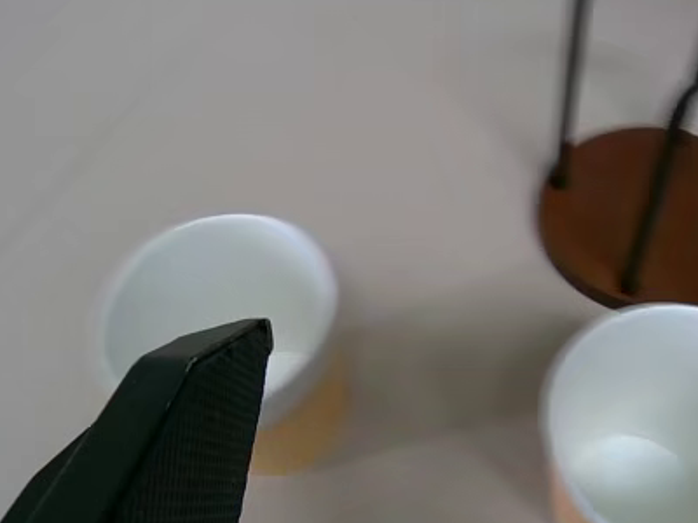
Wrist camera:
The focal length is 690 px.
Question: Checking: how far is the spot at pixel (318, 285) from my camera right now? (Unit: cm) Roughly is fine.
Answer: 23cm

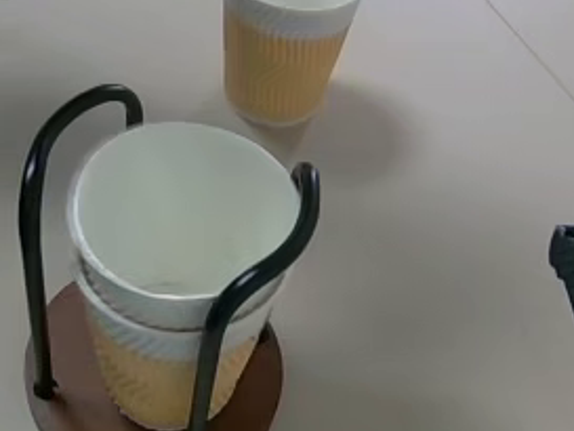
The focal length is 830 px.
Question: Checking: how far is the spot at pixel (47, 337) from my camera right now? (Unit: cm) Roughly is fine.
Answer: 29cm

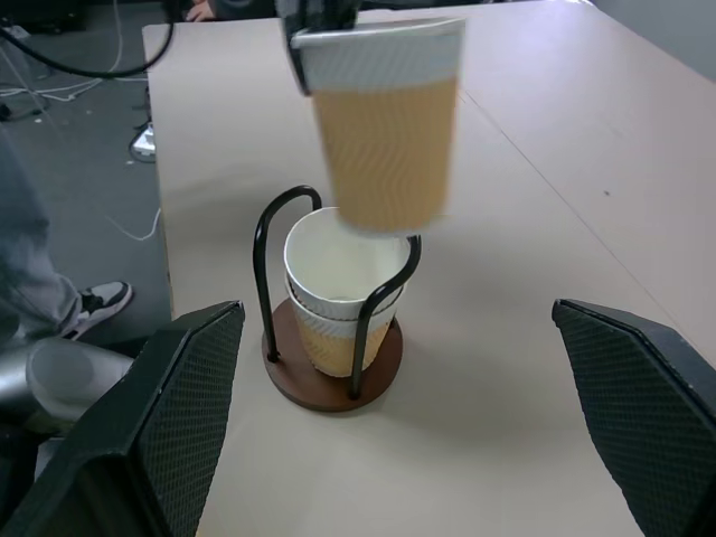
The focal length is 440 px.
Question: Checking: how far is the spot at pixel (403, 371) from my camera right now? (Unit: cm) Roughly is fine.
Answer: 33cm

